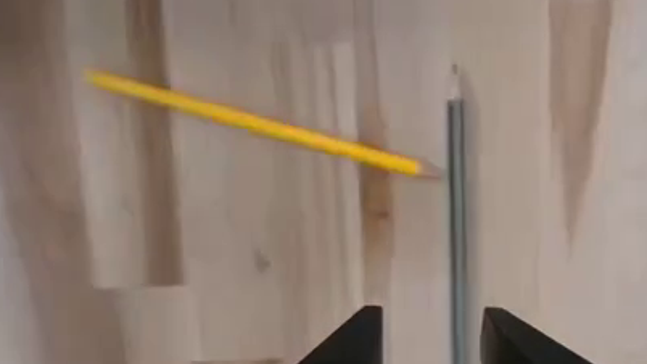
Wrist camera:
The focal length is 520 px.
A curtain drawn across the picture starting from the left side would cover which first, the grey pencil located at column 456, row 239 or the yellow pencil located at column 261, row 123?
The yellow pencil

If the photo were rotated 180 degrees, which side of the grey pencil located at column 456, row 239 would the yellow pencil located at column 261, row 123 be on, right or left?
Right

